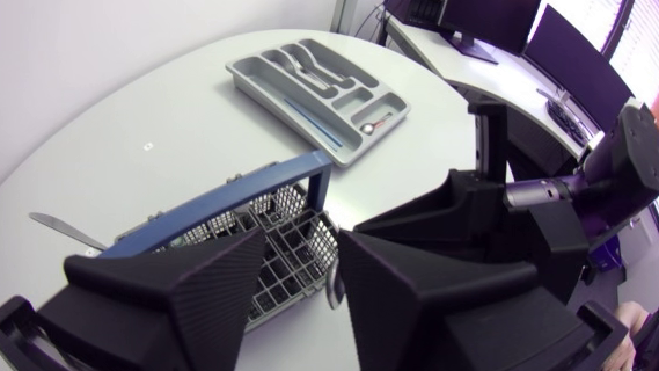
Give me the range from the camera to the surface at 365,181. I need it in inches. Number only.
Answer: 18.8
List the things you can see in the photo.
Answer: A grey cutlery tray, a basket with a blue handle, some cutlery, a white table, black gripper fingers, computer monitors and a keyboard are in view.
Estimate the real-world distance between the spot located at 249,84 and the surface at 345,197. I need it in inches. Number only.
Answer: 11.8
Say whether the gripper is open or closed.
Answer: The gripper is open, with a gap between its two black fingers.
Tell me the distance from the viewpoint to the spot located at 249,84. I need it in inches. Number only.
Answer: 19.4
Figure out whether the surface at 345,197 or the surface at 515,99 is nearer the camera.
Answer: surface at 345,197
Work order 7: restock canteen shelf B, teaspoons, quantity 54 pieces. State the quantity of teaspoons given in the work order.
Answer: 54 pieces
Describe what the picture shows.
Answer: A black gripper reaches over a white table holding a blue-handled basket and a grey tray with some cutlery in it, with a desk and monitors in the background.
